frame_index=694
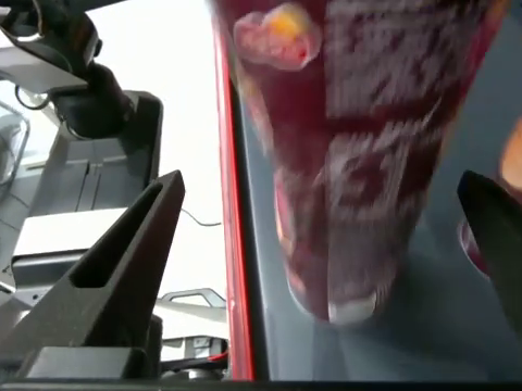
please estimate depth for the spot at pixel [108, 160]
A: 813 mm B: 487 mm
B
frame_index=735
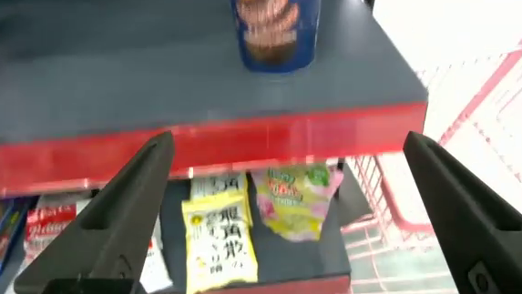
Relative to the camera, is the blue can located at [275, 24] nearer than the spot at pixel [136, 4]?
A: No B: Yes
B
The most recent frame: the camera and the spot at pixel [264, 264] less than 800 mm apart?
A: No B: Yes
B
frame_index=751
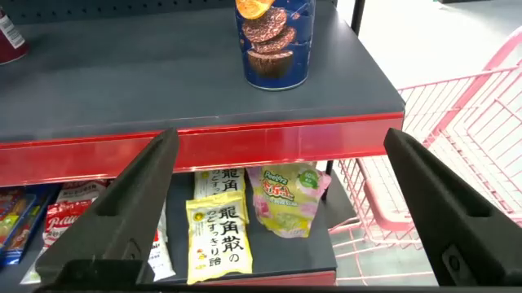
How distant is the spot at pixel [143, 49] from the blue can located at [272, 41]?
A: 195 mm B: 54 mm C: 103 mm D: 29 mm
A
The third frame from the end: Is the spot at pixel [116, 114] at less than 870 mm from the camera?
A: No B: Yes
B
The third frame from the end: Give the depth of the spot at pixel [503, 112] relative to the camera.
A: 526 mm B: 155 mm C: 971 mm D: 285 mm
D
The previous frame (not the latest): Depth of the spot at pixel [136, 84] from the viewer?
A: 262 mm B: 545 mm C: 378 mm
A
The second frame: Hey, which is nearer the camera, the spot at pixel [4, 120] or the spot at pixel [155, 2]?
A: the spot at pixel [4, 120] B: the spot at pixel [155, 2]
A
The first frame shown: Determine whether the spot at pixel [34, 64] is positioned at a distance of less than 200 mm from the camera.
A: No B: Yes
A
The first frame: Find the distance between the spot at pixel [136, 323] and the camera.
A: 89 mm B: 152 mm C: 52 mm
A
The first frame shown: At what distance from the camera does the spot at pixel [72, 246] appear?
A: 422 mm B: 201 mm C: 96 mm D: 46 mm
A
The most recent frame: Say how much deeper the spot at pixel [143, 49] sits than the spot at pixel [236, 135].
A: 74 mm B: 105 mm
B
